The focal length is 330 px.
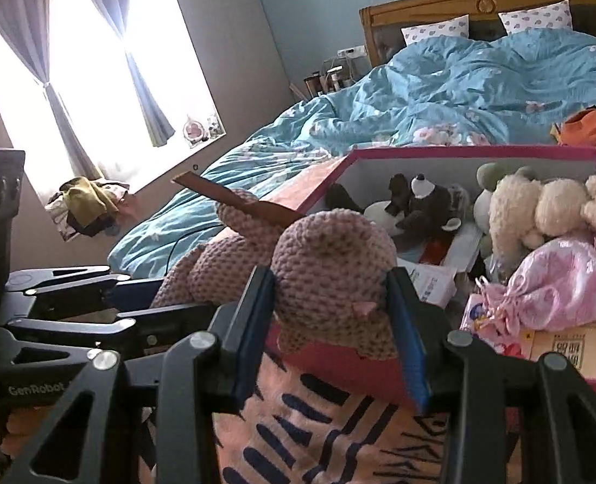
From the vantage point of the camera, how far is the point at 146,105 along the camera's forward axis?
7.027ft

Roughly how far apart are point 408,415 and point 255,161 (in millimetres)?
1067

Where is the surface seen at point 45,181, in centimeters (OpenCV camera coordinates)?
(-170.6, -32.1, 174.4)

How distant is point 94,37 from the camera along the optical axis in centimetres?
172.9

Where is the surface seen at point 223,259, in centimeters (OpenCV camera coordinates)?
(-3.6, 0.9, 16.0)

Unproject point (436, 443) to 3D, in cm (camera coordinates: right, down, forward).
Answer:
(9.9, 15.8, 20.5)

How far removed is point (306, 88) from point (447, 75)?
156.1 cm

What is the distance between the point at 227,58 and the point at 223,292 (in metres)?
2.61

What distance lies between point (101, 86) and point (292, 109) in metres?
1.51

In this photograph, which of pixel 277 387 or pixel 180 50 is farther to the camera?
pixel 180 50

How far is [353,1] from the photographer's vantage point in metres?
1.91

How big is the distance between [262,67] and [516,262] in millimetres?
2776

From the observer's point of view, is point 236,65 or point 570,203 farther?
point 236,65

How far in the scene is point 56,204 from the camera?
1672 millimetres

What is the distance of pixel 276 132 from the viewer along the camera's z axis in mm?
1366

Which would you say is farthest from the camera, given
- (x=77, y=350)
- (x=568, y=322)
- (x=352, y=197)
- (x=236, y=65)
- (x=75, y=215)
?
(x=236, y=65)

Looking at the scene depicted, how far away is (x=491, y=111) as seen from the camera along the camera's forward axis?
2.747 feet

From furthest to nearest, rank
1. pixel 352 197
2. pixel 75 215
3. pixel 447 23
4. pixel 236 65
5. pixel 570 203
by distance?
pixel 236 65 > pixel 75 215 > pixel 447 23 > pixel 352 197 > pixel 570 203

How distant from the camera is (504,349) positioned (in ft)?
0.58

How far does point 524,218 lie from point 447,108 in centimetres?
77.8

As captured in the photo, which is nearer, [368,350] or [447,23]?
[368,350]

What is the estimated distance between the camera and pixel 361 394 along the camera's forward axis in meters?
0.27

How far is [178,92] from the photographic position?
7.521 feet
